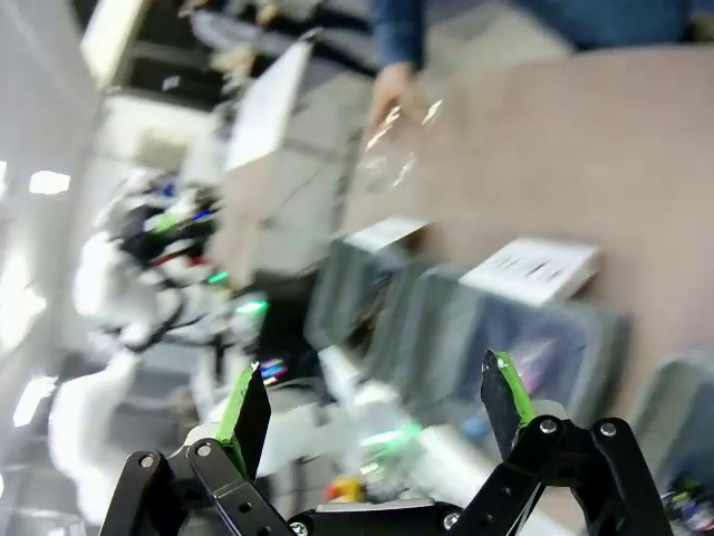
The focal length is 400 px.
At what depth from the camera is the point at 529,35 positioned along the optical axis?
150.7cm

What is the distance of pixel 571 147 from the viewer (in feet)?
1.56

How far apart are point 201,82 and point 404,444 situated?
19.293 ft

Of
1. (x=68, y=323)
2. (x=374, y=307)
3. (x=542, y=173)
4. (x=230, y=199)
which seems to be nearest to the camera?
(x=542, y=173)

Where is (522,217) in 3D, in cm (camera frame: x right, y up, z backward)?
(23.5, 8.2, -54.2)

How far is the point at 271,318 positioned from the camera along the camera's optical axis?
1.88 meters

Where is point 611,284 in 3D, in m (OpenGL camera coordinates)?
(0.296, -0.011, -0.409)

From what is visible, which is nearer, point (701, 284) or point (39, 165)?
point (701, 284)

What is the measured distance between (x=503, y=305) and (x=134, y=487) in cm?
53.4

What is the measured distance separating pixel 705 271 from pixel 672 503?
9.47 inches

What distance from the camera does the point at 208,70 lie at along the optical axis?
5.17m

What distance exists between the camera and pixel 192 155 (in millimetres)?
5404

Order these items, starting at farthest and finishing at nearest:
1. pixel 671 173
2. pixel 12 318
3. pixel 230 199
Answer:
pixel 12 318 → pixel 230 199 → pixel 671 173

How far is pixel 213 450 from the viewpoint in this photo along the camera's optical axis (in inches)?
3.72

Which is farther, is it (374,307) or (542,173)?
(374,307)

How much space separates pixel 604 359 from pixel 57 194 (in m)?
4.92

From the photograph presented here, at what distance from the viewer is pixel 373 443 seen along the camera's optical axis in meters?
0.87

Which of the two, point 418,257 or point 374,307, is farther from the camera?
point 374,307

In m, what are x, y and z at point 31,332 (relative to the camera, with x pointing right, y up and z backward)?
(-3.454, -0.604, -3.281)

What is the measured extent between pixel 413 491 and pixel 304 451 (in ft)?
0.86

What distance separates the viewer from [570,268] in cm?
40.0

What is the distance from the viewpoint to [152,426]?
419.4 centimetres

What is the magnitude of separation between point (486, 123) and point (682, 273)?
404mm
